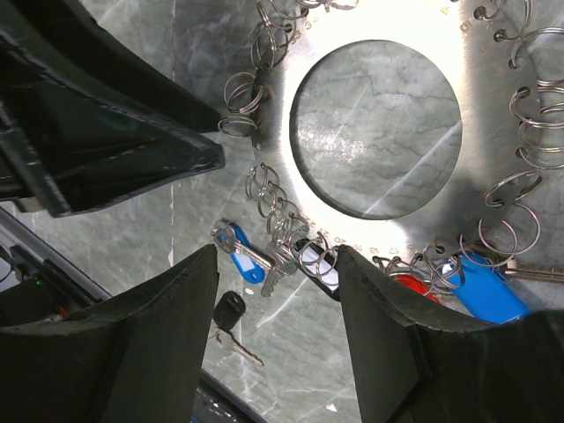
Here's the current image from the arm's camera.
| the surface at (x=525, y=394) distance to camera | 36 millimetres |
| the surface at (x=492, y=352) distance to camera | 41 millimetres |
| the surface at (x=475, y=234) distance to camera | 158 millimetres |
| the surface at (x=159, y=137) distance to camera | 167 millimetres |
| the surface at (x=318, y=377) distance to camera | 255 millimetres |
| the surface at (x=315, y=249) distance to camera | 213 millimetres |
